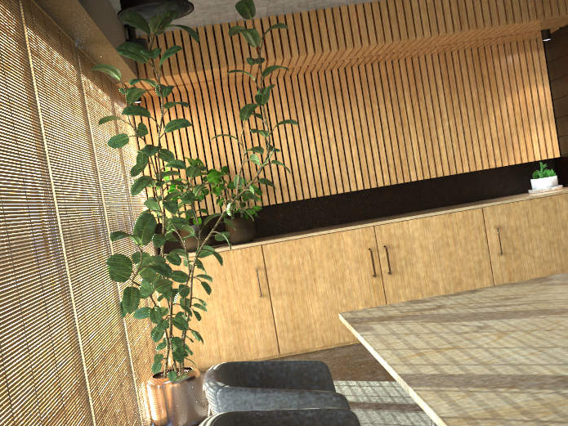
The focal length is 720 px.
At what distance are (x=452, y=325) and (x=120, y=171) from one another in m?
3.85

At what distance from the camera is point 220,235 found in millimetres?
5889

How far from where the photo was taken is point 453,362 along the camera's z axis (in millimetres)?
2962

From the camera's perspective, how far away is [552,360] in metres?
2.75

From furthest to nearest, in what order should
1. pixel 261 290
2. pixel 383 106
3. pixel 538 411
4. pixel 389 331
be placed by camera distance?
pixel 383 106
pixel 261 290
pixel 389 331
pixel 538 411

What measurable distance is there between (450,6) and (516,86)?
1739mm

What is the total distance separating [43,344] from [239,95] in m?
5.42

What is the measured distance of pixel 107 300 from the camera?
4.97m

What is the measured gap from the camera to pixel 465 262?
792 centimetres

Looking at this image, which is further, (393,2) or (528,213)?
(528,213)

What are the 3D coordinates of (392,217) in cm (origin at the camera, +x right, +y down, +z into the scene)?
(125, 5, 834)

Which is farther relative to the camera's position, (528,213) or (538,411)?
(528,213)

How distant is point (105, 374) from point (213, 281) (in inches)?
129

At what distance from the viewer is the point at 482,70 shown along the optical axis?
336 inches

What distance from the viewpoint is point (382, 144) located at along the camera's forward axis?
8.46m

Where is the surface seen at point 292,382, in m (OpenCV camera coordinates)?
(0.05, 0.88, 3.76)

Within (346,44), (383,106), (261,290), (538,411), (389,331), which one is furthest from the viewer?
(383,106)

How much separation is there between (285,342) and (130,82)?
382 centimetres

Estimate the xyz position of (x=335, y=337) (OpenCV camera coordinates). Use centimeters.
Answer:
(56, 135, 783)

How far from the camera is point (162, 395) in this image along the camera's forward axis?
225 inches

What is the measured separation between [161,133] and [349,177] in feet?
7.27

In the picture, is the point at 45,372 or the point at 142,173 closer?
the point at 45,372

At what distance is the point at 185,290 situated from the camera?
5.97m
